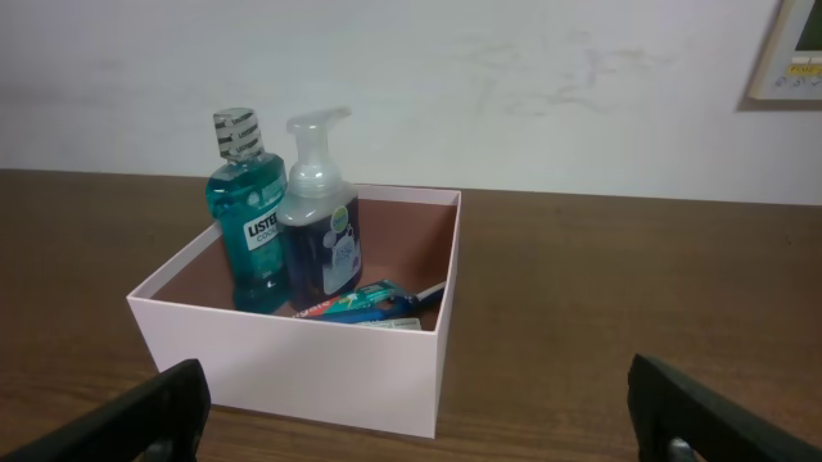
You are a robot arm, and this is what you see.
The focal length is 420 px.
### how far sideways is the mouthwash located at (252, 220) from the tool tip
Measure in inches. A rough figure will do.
left 5in

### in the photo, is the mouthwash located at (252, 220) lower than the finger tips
no

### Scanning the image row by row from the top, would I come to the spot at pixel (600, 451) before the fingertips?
no

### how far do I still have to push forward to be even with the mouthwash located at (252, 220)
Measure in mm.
~230mm

